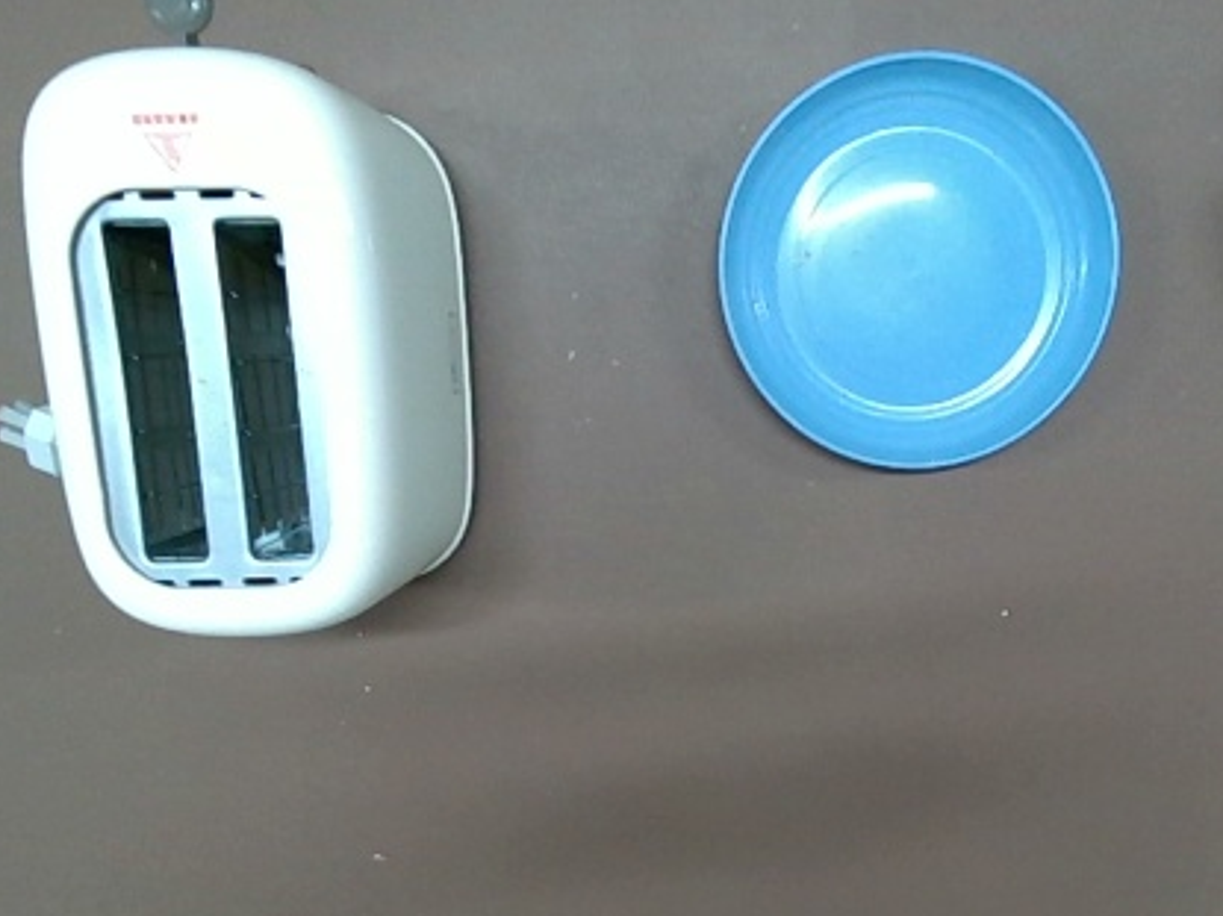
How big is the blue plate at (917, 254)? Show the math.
True size ≈ 20.1 cm
Edges: (919, 51), (919, 469)
Size in pixels = 469 - 51 = 418 px
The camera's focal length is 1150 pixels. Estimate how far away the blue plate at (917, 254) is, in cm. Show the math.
Distance = focal length × true size / size in pixels = 1150 × 20.1 / 418 = 55.3 cm
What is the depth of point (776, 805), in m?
0.657
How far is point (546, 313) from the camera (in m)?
0.589
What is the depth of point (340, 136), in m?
0.423
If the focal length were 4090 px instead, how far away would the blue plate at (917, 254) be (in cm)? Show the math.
Distance = focal length × true size / size in pixels = 4090 × 20.1 / 418 = 196.7 cm
